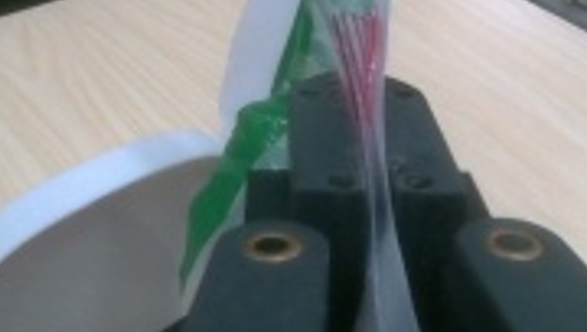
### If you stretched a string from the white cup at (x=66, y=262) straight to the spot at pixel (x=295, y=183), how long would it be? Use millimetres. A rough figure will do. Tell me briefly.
Roughly 77 millimeters in a straight line.

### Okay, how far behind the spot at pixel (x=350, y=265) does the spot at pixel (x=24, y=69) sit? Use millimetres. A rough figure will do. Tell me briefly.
Something like 369 millimeters.

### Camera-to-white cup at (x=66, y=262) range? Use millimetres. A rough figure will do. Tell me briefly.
I'd say 143 millimeters.

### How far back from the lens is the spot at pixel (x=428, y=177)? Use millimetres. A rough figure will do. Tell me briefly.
85 millimeters, roughly.

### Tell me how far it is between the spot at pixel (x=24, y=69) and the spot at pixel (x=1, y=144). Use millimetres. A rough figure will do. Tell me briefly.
Around 70 millimeters, point to point.

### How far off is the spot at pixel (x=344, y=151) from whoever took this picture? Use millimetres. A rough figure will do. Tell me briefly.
89 millimeters from the camera.

